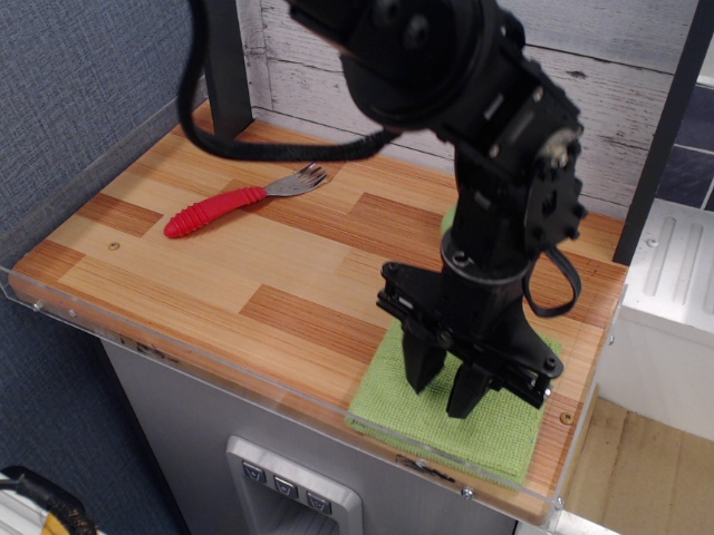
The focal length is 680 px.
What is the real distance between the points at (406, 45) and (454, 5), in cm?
1.8
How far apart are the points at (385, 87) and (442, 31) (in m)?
0.021
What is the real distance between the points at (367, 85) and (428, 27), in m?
0.025
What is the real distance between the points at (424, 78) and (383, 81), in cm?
1.4
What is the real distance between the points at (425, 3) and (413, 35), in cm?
0.8
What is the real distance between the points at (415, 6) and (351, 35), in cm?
2.1
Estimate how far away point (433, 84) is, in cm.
18.4
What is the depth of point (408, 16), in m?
0.172
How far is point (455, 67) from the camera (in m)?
0.184
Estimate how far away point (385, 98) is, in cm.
19.0
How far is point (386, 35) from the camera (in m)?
0.170
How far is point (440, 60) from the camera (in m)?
0.181
